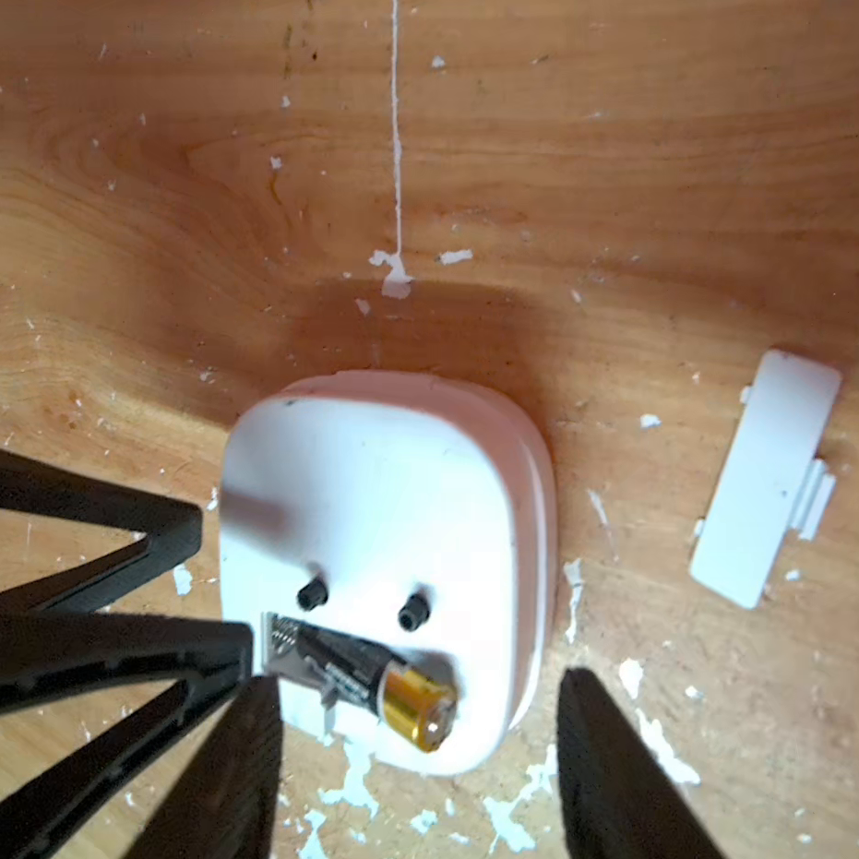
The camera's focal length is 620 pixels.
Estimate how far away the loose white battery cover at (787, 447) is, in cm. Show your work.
Actual span ~ 5.9 cm
Edge pixels: (735, 603), (816, 362)
Span in pixels = sqrt((816 - 735)**2 + (603 - 362)**2) = 254 px
Depth = focal length * actual span / span in pixels = 620 * 5.9 / 254 = 14.4 cm
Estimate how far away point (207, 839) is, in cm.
6.6
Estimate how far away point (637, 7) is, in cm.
16.0
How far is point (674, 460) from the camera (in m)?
0.164
